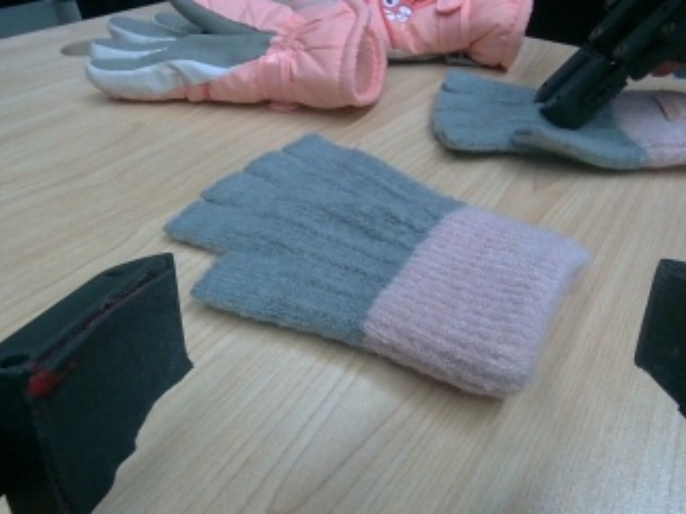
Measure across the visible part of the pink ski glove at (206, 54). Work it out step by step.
Real size ~ 20.0 cm
Edge pixels: (93, 54), (384, 54)
Apparent size = 384 - 93 = 291 px
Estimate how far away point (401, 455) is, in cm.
13.0
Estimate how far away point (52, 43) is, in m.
0.405
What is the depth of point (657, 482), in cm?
12.4
